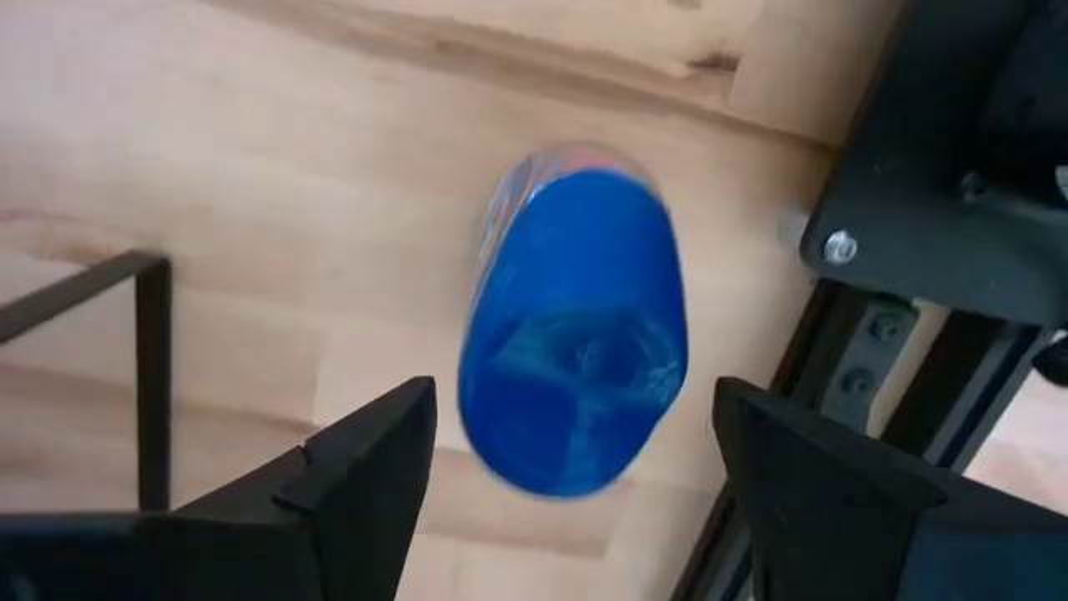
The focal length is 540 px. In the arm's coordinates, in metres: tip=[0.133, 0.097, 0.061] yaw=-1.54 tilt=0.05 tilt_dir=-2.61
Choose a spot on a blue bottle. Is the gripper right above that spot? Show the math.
Blue bottle: pixel (573, 334)
Spot straight below the gripper: (583, 397)
Error right in the image ≈ -0.004 m
Error up in the image ≈ 0.020 m
Image right, in the arm's axes = (cos(yaw), sin(yaw)) = (cos(-1.54), sin(-1.54)) = (0.031, -1.000)
Image up, in the arm's axes = (-sin(yaw), cos(yaw)) = (1.000, 0.031)
Move = error right × image right + error up × image up = -0.004 × (0.031, -1.000) + 0.020 × (1.000, 0.031) = (0.020, 0.005) m
Goal = tip + move = (0.133, 0.097) + (0.020, 0.005) = (0.153, 0.102) m
Distance to move = √(0.020² + 0.005²) = 0.021 m
Lined up (within 0.02 m)? 0.021 ≥ 0.02, so no
